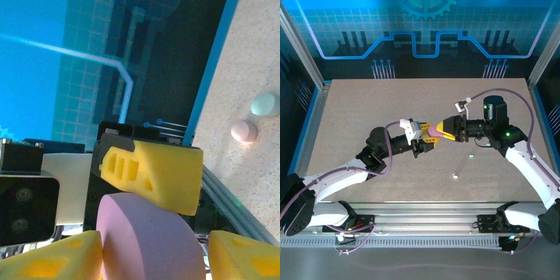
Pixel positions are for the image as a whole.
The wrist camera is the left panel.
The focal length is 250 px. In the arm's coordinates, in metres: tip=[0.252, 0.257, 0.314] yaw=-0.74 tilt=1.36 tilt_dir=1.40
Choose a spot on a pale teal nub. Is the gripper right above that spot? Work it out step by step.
Pale teal nub: at (267, 103)
Where the gripper would land: (155, 242)
Error right in the picture ~ -0.152 m (measured in the arm's xy plane; from this camera angle, the point appears right of the landing spot)
Error up in the picture ~ 0.269 m
Picture right, in the arm's axes = (cos(yaw), sin(yaw)) = (cos(-0.74), sin(-0.74)) = (0.738, -0.674)
Picture up, in the arm's axes = (-sin(yaw), cos(yaw)) = (0.674, 0.738)
Move = error right * picture right + error up * picture up = -0.152 * (0.738, -0.674) + 0.269 * (0.674, 0.738) = (0.069, 0.301) m
Target = tip + move = (0.252, 0.257) + (0.069, 0.301) = (0.321, 0.558) m
Length of the move = sqrt(0.069**2 + 0.301**2) = 0.309 m
Lined up (within 0.02 m)? 0.309 >= 0.02, so no
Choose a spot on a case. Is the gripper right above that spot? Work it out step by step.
Case: at (151, 250)
Where the gripper would land: (155, 242)
Error right in the picture ~ 0.017 m
Error up in the picture ~ -0.005 m
Picture right, in the arm's axes = (cos(yaw), sin(yaw)) = (cos(-0.74), sin(-0.74)) = (0.738, -0.674)
Picture up, in the arm's axes = (-sin(yaw), cos(yaw)) = (0.674, 0.738)
Move = error right * picture right + error up * picture up = 0.017 * (0.738, -0.674) + (-0.005) * (0.674, 0.738) = (0.009, -0.015) m
Target = tip + move = (0.252, 0.257) + (0.009, -0.015) = (0.261, 0.242) m
Length of the move = sqrt(0.009**2 + (-0.015)**2) = 0.017 m
Lined up (within 0.02 m)? 0.017 < 0.02, so yes
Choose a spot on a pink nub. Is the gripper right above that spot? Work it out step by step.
Pink nub: at (244, 130)
Where the gripper would land: (155, 242)
Error right in the picture ~ -0.221 m (measured in the arm's xy plane; from this camera angle, the point appears right of the landing spot)
Error up in the picture ~ 0.256 m
Picture right, in the arm's axes = (cos(yaw), sin(yaw)) = (cos(-0.74), sin(-0.74)) = (0.738, -0.674)
Picture up, in the arm's axes = (-sin(yaw), cos(yaw)) = (0.674, 0.738)
Move = error right * picture right + error up * picture up = -0.221 * (0.738, -0.674) + 0.256 * (0.674, 0.738) = (0.009, 0.338) m
Target = tip + move = (0.252, 0.257) + (0.009, 0.338) = (0.261, 0.595) m
Length of the move = sqrt(0.009**2 + 0.338**2) = 0.338 m
Lined up (within 0.02 m)? 0.338 >= 0.02, so no
